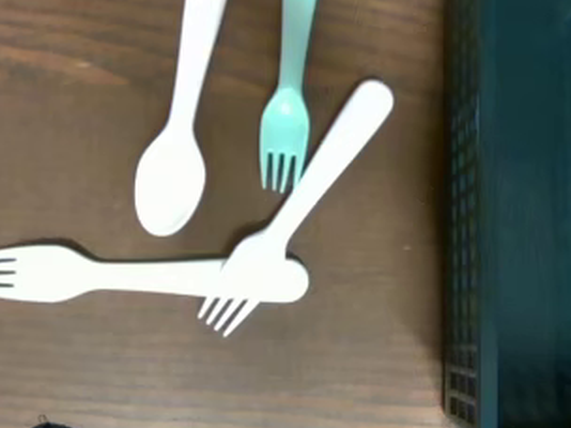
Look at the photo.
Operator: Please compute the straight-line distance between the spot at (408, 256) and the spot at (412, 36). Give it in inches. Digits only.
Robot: 5.0
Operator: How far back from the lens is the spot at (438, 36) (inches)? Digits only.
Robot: 13.8
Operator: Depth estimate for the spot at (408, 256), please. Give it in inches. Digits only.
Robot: 12.9
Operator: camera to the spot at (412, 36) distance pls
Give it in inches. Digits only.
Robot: 13.8
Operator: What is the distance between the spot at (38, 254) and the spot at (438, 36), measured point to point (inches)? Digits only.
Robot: 9.6
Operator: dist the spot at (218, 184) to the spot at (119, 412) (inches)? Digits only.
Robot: 4.8
